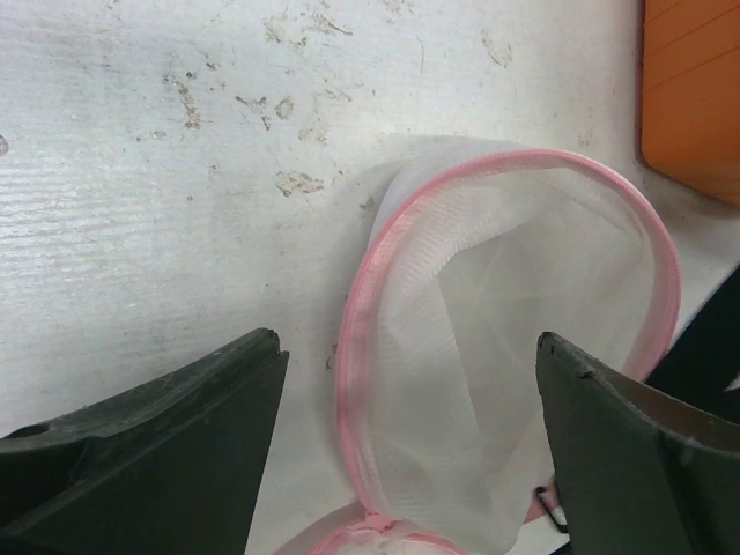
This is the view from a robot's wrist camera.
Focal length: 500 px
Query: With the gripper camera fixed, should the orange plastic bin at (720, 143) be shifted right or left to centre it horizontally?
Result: Left
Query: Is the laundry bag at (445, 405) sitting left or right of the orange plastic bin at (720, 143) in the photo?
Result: Left
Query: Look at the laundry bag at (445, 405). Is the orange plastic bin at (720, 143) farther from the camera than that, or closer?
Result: Farther
